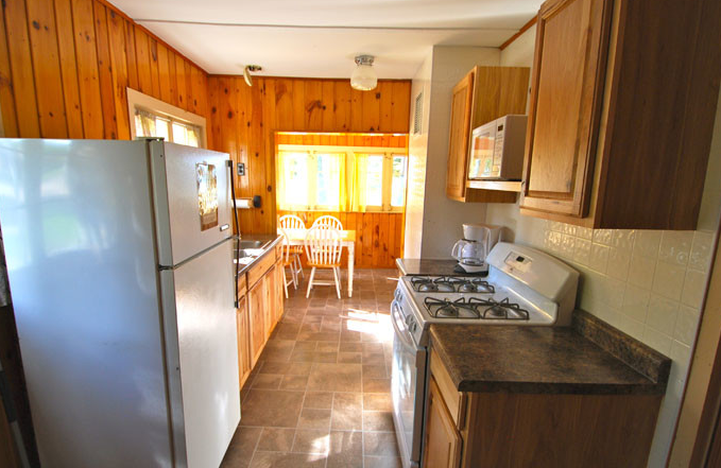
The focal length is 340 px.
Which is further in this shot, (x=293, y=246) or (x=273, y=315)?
(x=293, y=246)

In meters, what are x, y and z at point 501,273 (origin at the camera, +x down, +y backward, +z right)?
(0.23, -1.97, 0.79)

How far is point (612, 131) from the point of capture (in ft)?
3.30

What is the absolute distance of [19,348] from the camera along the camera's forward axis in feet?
4.35

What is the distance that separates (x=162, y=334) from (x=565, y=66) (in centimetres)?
169

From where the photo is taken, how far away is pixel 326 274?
531 cm

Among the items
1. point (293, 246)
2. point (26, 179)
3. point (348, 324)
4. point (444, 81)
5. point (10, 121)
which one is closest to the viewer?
point (26, 179)

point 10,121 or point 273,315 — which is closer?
point 10,121

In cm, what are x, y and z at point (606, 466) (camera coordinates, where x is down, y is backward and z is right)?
(74, -111, 78)

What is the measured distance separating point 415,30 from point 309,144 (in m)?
3.30

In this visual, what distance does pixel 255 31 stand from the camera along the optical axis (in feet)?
8.09

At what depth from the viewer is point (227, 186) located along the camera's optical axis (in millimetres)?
1796

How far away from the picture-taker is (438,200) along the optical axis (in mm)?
2761

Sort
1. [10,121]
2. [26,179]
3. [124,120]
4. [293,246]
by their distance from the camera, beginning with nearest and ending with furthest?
[26,179]
[10,121]
[124,120]
[293,246]

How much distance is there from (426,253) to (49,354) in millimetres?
2336

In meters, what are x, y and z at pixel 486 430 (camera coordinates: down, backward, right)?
(0.62, -1.08, 0.39)

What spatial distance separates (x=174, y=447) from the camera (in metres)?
1.30

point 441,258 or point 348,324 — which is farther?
point 348,324

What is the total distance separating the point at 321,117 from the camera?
382 centimetres

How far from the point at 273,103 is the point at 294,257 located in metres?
2.08

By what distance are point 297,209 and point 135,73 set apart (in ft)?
11.4

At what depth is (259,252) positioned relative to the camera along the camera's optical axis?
282 cm

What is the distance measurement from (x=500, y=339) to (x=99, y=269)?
152cm
